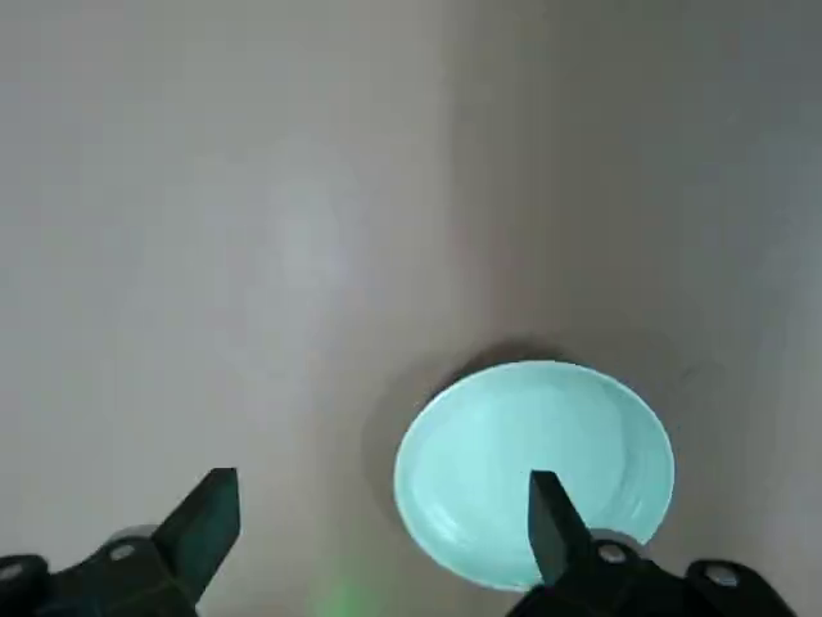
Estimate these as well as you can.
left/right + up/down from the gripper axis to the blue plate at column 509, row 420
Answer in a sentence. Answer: To center the blue plate at column 509, row 420 on the tool axis, the gripper moves 0.073m right and 0.049m down.
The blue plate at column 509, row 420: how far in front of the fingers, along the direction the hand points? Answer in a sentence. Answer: Along the tool axis, the blue plate at column 509, row 420 sits beyond the tool tip by 0.195m.
